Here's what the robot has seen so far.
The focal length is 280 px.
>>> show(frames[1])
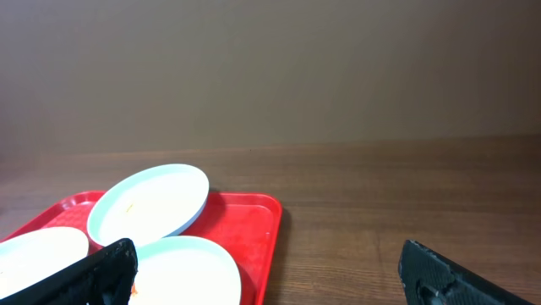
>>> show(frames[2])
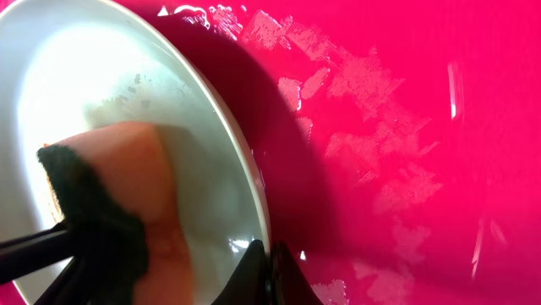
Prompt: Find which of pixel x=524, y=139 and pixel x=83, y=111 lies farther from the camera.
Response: Pixel x=83, y=111.

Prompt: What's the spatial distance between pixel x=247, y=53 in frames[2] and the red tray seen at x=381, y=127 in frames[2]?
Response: 5.2 centimetres.

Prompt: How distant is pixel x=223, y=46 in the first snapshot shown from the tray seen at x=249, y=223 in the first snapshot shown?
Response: 36.1 centimetres.

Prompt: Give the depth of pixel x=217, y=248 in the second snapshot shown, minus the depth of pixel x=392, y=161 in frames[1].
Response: -39.5 centimetres.

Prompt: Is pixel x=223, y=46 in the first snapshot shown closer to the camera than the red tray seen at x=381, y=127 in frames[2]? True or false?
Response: False.

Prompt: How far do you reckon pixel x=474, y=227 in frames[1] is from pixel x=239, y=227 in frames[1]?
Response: 30.4 centimetres.

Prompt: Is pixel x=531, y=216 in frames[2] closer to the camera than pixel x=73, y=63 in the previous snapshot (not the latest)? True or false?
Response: True.

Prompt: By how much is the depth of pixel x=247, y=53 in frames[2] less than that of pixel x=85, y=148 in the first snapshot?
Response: 62.1 centimetres.

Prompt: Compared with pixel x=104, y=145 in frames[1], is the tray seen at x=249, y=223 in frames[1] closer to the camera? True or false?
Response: True.

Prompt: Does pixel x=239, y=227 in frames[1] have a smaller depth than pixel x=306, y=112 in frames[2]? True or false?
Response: False.

